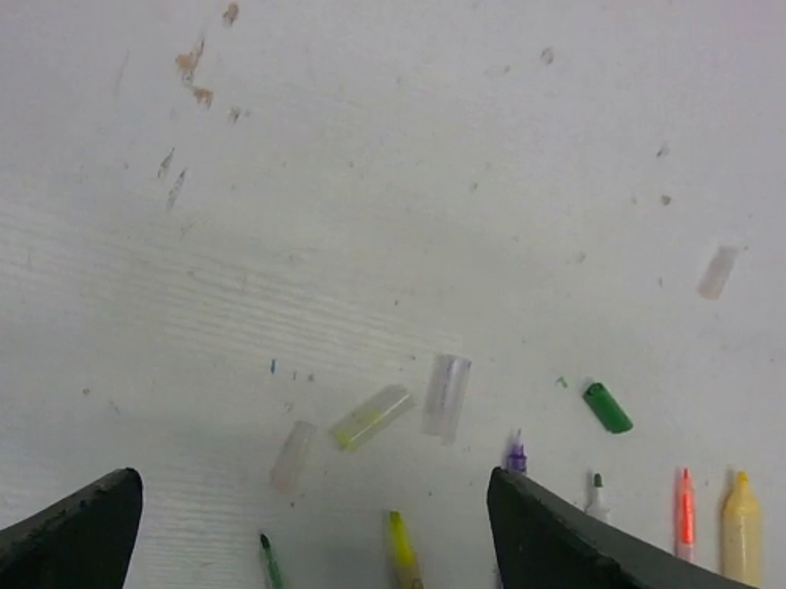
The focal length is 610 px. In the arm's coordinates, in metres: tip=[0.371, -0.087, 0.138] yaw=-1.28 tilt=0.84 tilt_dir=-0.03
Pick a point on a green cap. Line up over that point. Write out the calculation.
Green cap: at (608, 405)
Spot straight below the gripper: (237, 418)
Error right in the picture ≈ 0.201 m
Error up in the picture ≈ 0.001 m
Picture right, in the arm's axes = (cos(yaw), sin(yaw)) = (cos(-1.28), sin(-1.28)) = (0.287, -0.958)
Picture up, in the arm's axes = (-sin(yaw), cos(yaw)) = (0.958, 0.287)
Move = error right * picture right + error up * picture up = 0.201 * (0.287, -0.958) + 0.001 * (0.958, 0.287) = (0.059, -0.192) m
Goal = tip + move = (0.371, -0.087) + (0.059, -0.192) = (0.430, -0.279) m
Length of the move = sqrt(0.059^2 + (-0.192)^2) = 0.201 m
Lined up already (within 0.02 m)? 0.201 >= 0.02, so no
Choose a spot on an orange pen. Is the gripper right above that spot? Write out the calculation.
Orange pen: at (686, 516)
Spot straight below the gripper: (237, 418)
Error right in the picture ≈ 0.267 m
Error up in the picture ≈ -0.068 m
Picture right, in the arm's axes = (cos(yaw), sin(yaw)) = (cos(-1.28), sin(-1.28)) = (0.287, -0.958)
Picture up, in the arm's axes = (-sin(yaw), cos(yaw)) = (0.958, 0.287)
Move = error right * picture right + error up * picture up = 0.267 * (0.287, -0.958) + (-0.068) * (0.958, 0.287) = (0.011, -0.275) m
Goal = tip + move = (0.371, -0.087) + (0.011, -0.275) = (0.382, -0.362) m
Length of the move = sqrt(0.011^2 + (-0.275)^2) = 0.275 m
Lined up (within 0.02 m)? 0.275 >= 0.02, so no
